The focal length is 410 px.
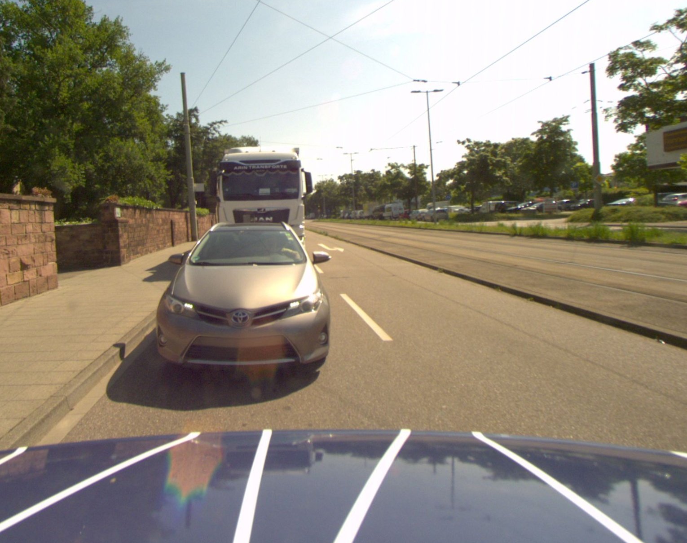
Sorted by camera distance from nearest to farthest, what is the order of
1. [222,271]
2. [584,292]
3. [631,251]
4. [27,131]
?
1. [222,271]
2. [584,292]
3. [631,251]
4. [27,131]

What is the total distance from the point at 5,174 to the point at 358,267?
1220 inches

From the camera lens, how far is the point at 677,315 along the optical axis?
6897 mm

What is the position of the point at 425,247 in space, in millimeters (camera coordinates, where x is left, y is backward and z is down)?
(-3222, -18270, -1093)

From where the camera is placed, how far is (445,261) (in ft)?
44.8

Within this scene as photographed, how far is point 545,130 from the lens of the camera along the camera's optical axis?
143 ft

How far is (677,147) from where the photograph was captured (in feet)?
106

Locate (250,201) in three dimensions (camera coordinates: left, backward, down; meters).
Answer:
(2.58, -10.70, -1.88)

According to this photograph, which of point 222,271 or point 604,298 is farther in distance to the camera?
point 604,298

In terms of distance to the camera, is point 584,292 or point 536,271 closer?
point 584,292

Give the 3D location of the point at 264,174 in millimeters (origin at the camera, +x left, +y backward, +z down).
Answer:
(2281, -10977, -2705)

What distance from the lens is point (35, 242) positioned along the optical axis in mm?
7174

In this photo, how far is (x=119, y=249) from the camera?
12.2 metres

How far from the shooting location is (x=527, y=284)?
30.9 feet

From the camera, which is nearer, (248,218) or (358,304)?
(358,304)

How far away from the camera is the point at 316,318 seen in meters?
3.96

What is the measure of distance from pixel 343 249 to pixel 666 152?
27.5 m

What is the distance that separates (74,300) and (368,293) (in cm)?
606

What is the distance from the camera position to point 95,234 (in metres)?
12.2

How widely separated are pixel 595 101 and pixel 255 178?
26801 mm

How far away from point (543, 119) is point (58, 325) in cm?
4834

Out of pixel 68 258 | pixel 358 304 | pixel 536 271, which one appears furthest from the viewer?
pixel 68 258

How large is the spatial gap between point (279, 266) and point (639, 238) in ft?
42.8
